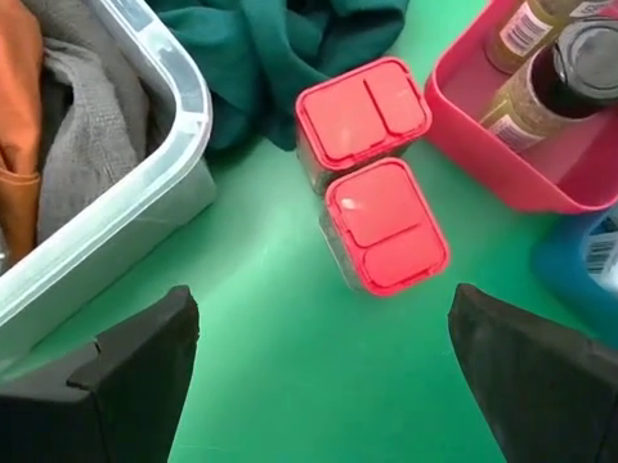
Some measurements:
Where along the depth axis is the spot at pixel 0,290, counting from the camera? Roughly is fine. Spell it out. Five inches
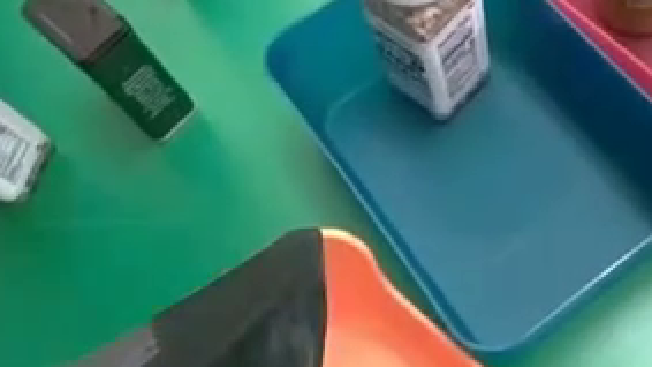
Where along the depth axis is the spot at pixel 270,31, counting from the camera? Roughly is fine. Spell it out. Eighteen inches
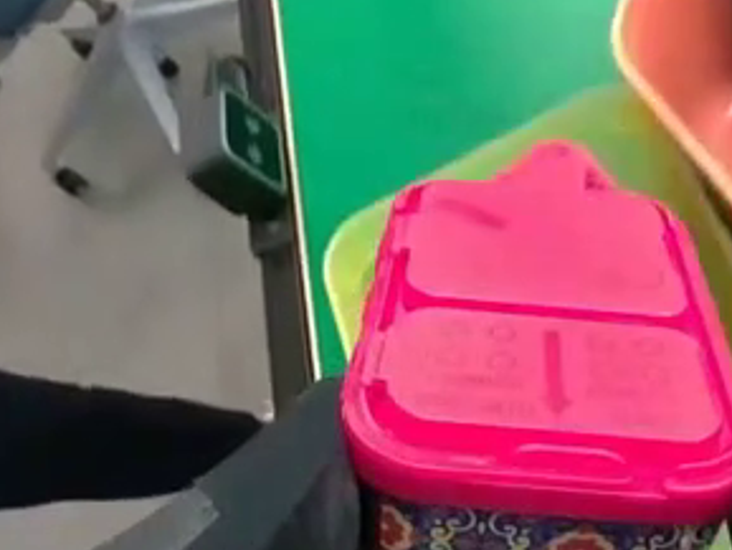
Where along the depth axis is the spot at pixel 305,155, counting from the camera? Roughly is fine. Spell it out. Seventeen inches
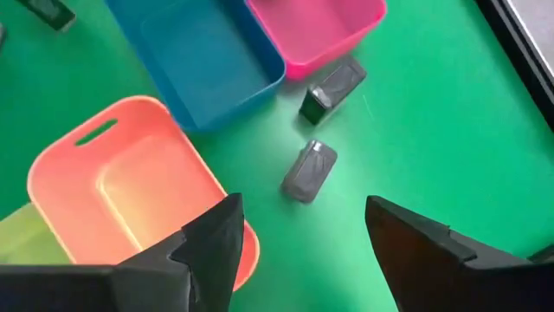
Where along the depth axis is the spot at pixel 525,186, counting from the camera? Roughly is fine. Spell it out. Fourteen inches
